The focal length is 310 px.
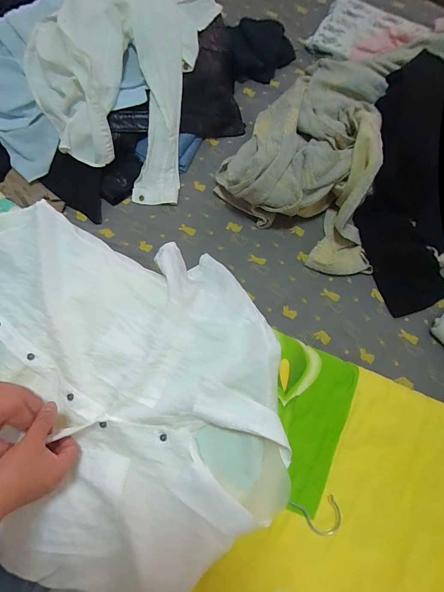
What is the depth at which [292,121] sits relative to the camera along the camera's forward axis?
70.5 cm

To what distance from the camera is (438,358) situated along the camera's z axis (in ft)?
2.231

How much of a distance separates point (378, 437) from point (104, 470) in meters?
0.452

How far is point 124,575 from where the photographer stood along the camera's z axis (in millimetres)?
436

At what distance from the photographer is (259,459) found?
0.511m

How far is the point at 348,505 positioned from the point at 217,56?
1056 millimetres

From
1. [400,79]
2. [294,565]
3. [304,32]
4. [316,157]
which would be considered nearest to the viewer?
[294,565]

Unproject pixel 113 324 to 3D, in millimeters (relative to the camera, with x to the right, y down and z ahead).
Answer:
(-191, 50, 554)

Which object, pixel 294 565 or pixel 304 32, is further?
pixel 304 32

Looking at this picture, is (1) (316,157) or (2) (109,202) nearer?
(1) (316,157)

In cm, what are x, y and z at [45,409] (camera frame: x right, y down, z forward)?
(-25.0, 16.0, 44.5)

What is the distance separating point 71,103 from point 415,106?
0.818m

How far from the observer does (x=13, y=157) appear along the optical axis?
2.663ft

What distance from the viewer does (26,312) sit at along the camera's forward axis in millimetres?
578

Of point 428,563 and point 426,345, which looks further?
point 426,345

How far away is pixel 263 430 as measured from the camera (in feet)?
1.605

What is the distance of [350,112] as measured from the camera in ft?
2.504

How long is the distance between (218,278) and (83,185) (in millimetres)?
436

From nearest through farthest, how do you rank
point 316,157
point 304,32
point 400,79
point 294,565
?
point 294,565
point 316,157
point 400,79
point 304,32

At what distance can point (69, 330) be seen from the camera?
537 millimetres

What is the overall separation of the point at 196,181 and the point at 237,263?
256 millimetres

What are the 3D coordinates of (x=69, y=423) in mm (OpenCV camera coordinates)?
(-241, 202, 496)

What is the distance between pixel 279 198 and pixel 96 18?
1.977 feet
